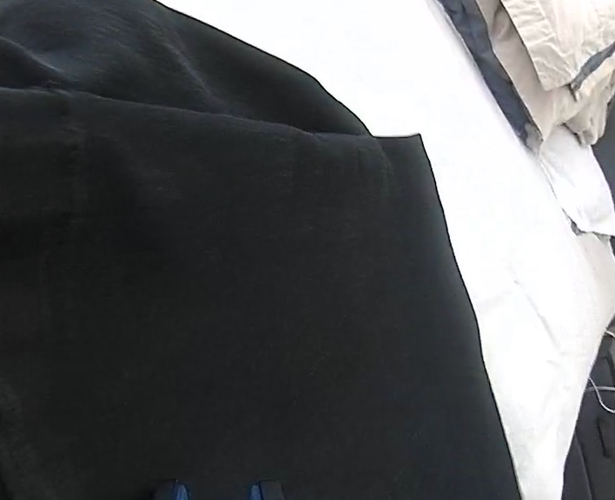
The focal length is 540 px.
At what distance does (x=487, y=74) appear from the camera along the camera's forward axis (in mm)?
1001

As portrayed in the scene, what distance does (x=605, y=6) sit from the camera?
0.894 metres

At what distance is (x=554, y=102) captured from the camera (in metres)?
0.927

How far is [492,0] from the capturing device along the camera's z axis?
0.918m

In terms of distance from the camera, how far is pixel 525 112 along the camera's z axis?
0.984 metres

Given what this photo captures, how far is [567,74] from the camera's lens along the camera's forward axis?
0.893m

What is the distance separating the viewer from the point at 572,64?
897 mm

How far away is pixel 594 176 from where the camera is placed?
1.242 m
